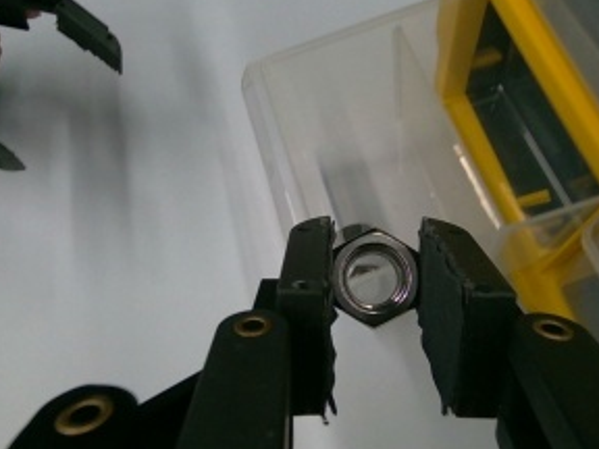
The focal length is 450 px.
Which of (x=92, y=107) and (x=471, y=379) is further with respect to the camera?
(x=92, y=107)

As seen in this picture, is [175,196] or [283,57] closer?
[283,57]

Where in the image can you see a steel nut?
[373,275]

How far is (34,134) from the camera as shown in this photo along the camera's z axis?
1.152 ft

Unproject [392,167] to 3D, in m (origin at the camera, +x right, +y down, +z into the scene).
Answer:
(0.061, -0.037, 0.290)

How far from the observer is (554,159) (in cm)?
23.9

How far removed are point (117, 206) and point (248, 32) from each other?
6.78 inches

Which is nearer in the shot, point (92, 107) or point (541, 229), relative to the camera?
point (541, 229)

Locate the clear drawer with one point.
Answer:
(358,136)

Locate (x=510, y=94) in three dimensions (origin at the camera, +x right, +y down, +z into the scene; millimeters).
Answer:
(125, -77, 258)

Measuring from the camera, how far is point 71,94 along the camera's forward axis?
14.28 inches

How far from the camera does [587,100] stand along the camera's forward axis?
156 millimetres

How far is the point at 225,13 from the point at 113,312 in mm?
253

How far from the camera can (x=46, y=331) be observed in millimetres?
284

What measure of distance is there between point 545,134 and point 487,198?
110 millimetres

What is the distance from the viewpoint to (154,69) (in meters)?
0.362

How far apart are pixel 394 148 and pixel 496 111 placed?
66 millimetres

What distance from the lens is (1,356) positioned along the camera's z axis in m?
0.282

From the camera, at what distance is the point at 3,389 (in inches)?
10.76
